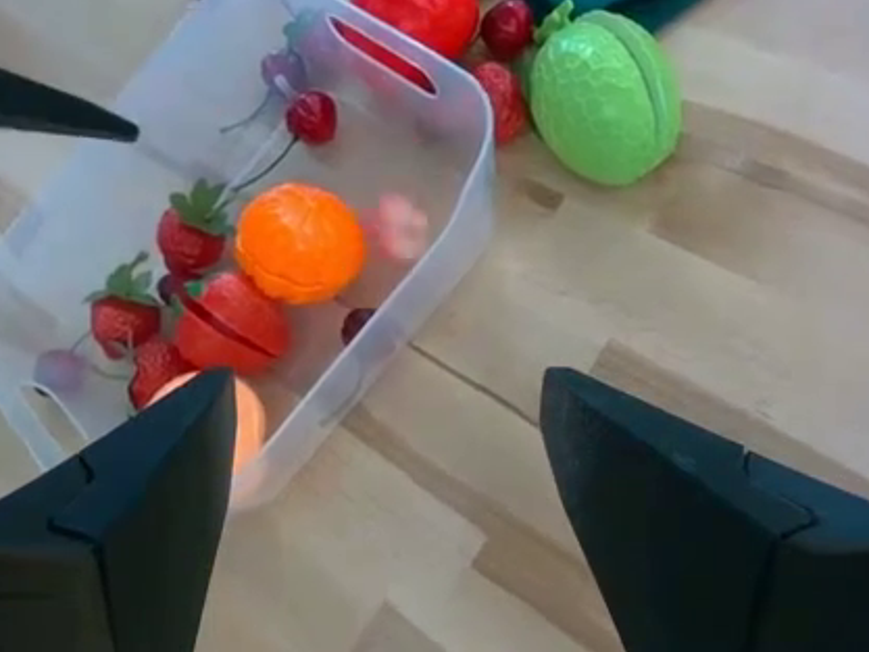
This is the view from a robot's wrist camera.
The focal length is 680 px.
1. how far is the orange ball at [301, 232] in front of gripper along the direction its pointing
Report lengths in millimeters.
157 mm.
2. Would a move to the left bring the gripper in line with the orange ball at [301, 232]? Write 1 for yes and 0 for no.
1
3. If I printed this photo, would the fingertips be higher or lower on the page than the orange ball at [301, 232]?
Lower.
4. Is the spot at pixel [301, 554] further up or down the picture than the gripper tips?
Down.
